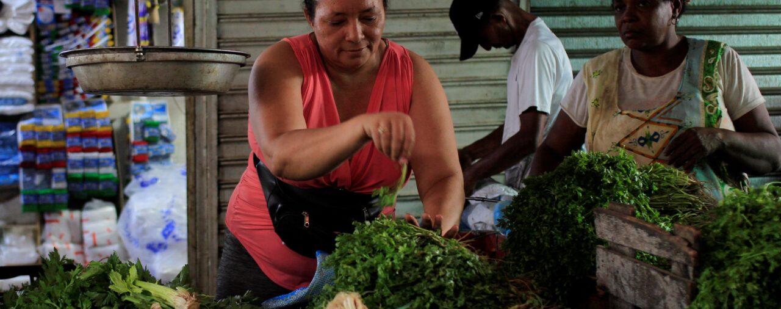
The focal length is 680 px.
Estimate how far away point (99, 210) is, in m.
6.129
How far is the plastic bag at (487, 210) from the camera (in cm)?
372.3
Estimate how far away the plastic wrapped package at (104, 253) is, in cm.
619.1
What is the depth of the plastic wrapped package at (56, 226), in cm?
601.2
